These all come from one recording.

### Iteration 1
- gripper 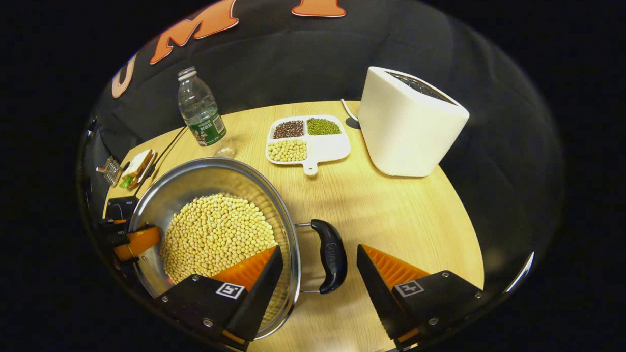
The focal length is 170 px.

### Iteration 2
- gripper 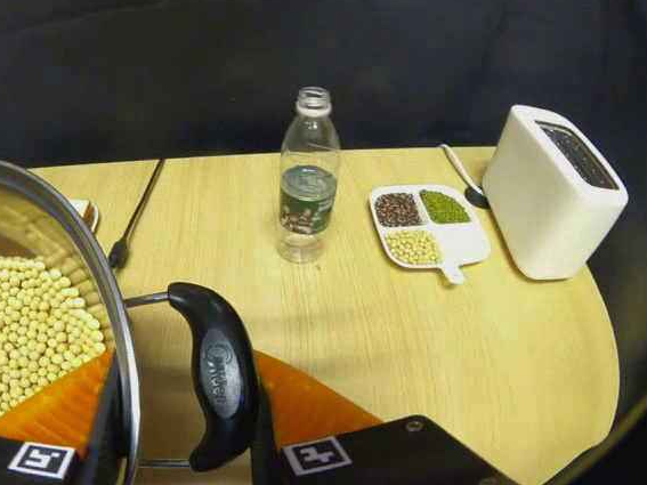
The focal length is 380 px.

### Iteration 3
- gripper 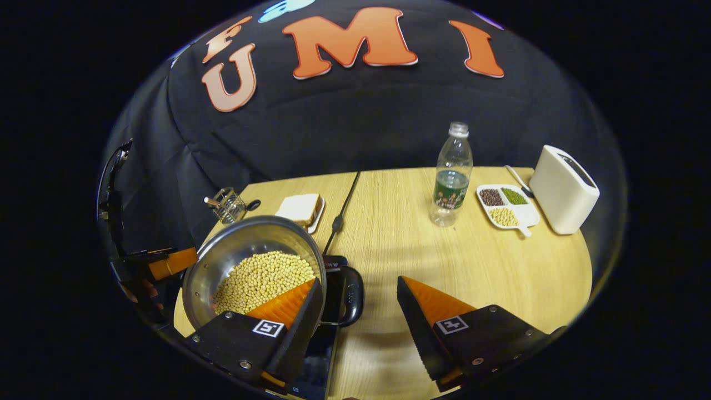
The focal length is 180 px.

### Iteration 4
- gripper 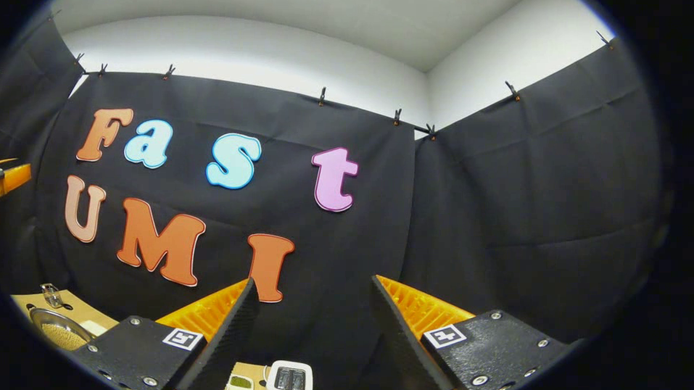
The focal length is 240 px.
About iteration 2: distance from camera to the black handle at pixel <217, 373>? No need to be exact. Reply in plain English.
In camera coordinates, the black handle at pixel <217, 373> has a depth of 11 cm.
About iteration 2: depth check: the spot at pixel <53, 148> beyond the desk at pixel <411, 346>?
yes
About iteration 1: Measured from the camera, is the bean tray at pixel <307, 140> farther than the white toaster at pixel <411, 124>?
yes
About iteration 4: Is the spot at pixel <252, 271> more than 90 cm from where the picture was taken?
no
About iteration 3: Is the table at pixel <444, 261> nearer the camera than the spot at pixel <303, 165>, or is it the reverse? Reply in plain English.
Looking at the table at pixel <444, 261> and the spot at pixel <303, 165>, the camera sits closer to the table at pixel <444, 261>.
